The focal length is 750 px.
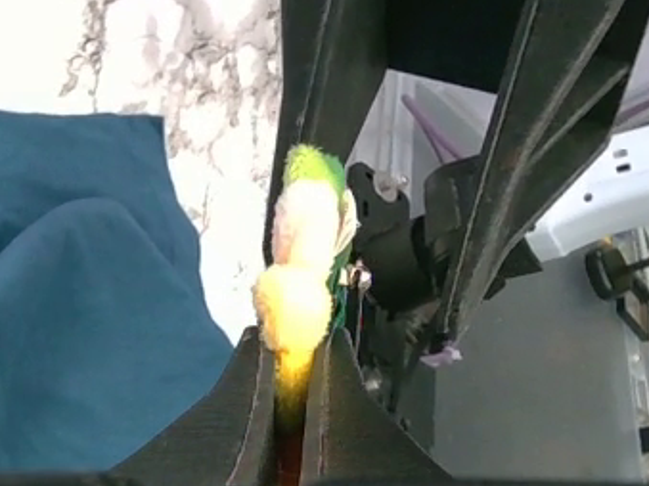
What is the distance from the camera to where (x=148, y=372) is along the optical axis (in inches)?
15.85

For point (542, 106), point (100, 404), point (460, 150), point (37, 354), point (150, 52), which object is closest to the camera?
point (542, 106)

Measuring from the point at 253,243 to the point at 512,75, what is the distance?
0.37 m

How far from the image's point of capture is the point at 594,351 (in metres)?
0.84

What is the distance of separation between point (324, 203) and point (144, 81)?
37.9 cm

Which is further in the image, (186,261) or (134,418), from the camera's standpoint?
(186,261)

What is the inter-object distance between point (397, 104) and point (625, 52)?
54.0 cm

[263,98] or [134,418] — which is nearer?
[134,418]

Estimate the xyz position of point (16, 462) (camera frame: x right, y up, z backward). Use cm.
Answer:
(-13.8, -9.8, -33.5)

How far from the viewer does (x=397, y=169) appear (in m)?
0.67

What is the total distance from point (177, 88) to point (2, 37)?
0.388ft

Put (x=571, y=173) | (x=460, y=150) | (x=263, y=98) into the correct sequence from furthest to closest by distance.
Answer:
(x=460, y=150)
(x=263, y=98)
(x=571, y=173)

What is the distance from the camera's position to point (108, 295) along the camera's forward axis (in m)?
0.38

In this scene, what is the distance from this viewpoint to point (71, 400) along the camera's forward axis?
0.36m

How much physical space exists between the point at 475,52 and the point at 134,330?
26.1cm

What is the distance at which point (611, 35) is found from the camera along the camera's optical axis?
0.571ft

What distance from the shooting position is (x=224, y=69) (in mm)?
550

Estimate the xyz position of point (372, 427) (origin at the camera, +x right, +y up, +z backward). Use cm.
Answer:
(0.6, -2.3, -9.3)

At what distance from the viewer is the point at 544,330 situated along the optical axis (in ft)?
2.54

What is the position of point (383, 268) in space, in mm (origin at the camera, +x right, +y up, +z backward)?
(43, -19, -546)

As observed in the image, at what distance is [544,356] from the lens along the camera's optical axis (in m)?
0.75

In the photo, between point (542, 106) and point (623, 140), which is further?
point (623, 140)

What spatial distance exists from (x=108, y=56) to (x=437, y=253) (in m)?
0.24
